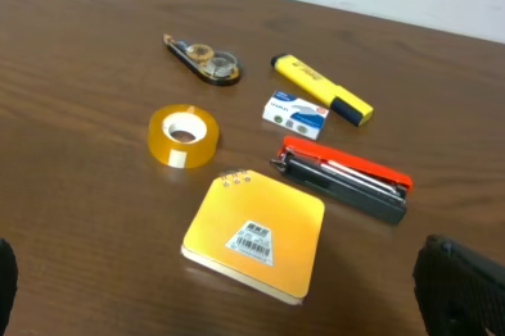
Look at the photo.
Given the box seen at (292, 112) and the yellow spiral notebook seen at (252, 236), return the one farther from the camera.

The box

